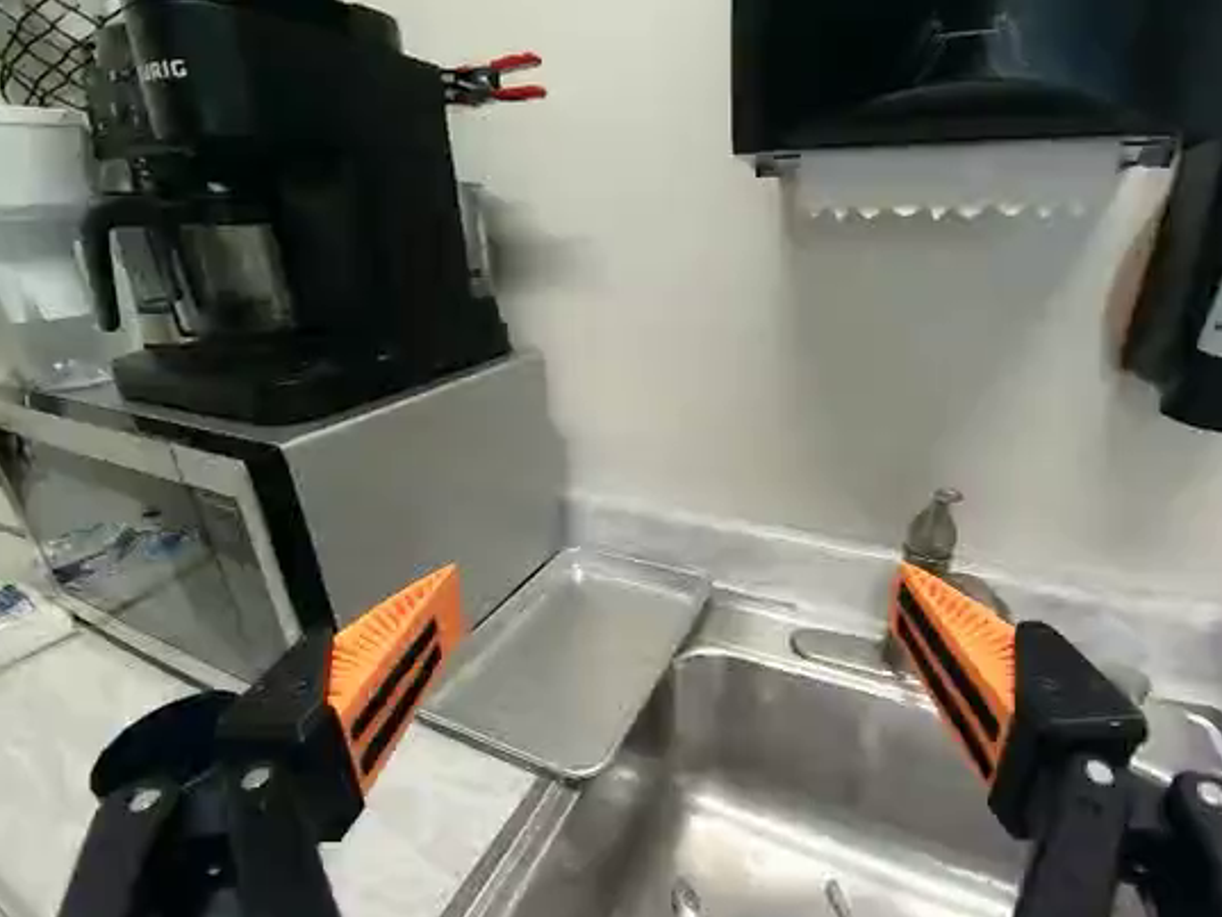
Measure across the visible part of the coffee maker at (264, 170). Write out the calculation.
Real size ≈ 31.2 cm
Edges: (86, 216), (443, 125)
Apparent size = √((443 − 86)² + (216 − 125)²) = 368 px
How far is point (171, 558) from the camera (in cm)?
48.4
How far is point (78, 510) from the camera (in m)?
0.532
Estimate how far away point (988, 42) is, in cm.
31.2
